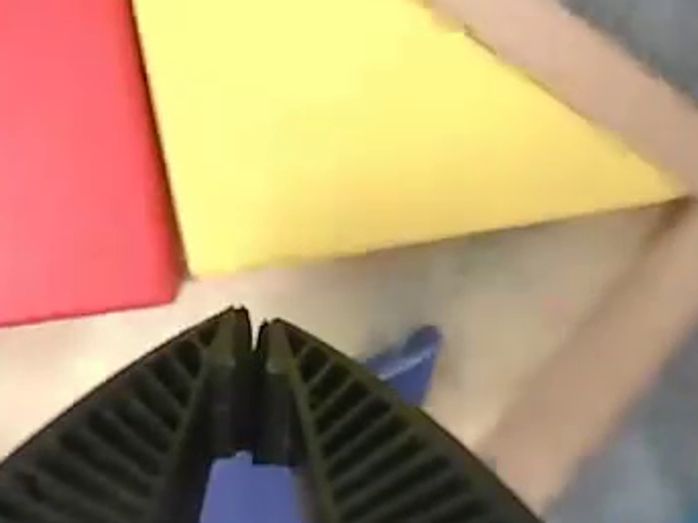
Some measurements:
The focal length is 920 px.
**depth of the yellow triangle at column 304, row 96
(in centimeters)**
Approx. 12.6 cm

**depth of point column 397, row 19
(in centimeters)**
Approx. 12.3 cm

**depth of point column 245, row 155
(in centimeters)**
Approx. 12.7 cm

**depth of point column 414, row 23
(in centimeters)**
Approx. 12.3 cm

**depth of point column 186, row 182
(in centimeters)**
Approx. 12.8 cm

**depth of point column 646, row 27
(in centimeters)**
Approx. 13.6 cm

